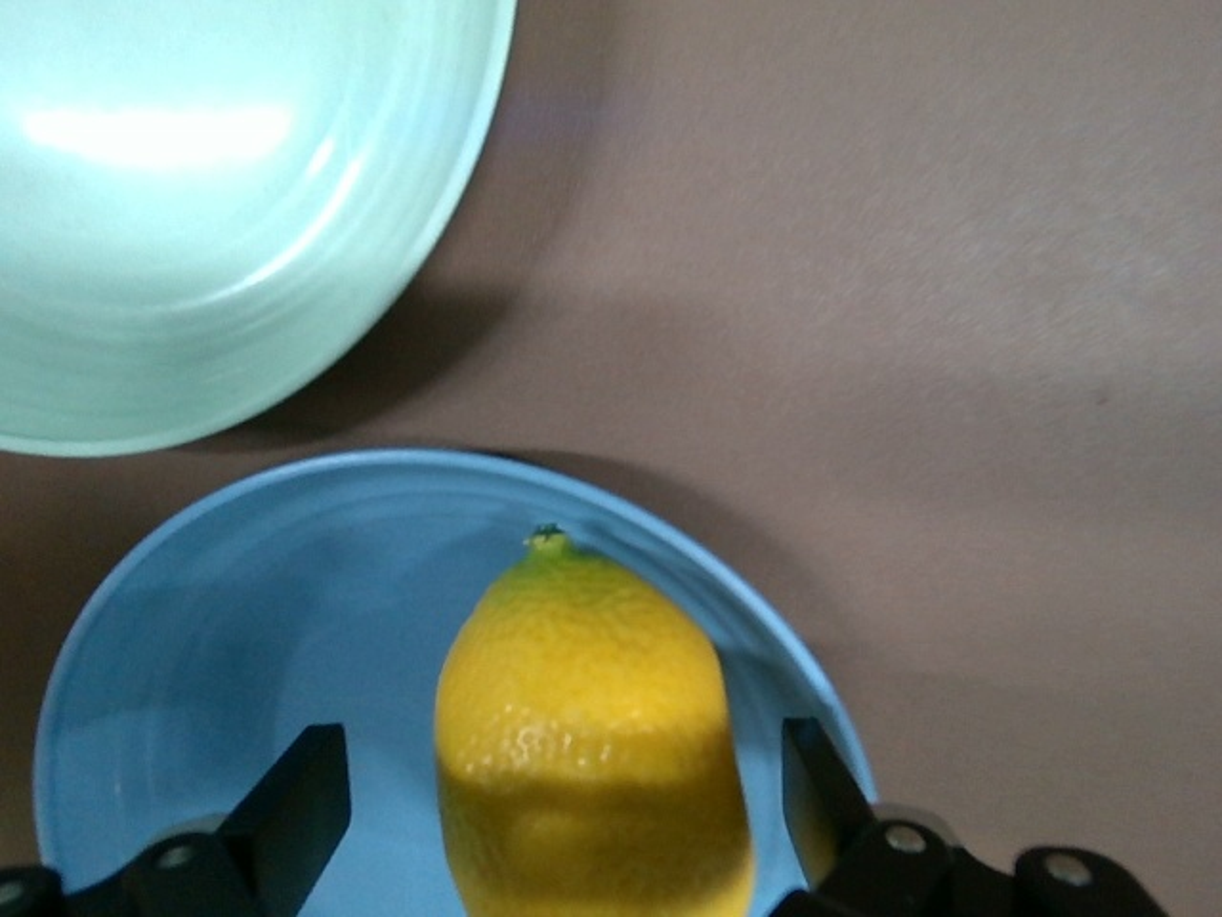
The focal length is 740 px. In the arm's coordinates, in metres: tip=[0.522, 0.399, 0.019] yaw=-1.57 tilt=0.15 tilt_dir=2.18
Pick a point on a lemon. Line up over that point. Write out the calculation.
Lemon: at (594, 736)
Spot straight below the gripper: (567, 730)
Gap right in the picture ≈ 0.011 m
Gap up in the picture ≈ 0.020 m
Picture right, in the arm's axes = (cos(yaw), sin(yaw)) = (cos(-1.57), sin(-1.57)) = (0.001, -1.000)
Picture up, in the arm's axes = (-sin(yaw), cos(yaw)) = (1.000, 0.001)
Move = gap right × picture right + gap up × picture up = 0.011 × (0.001, -1.000) + 0.020 × (1.000, 0.001) = (0.020, -0.011) m
Target = tip + move = (0.522, 0.399) + (0.020, -0.011) = (0.542, 0.388) m
Distance to move = √(0.020² + (-0.011)²) = 0.023 m
Lined up to begin with (within 0.02 m)? 0.023 ≥ 0.02, so no
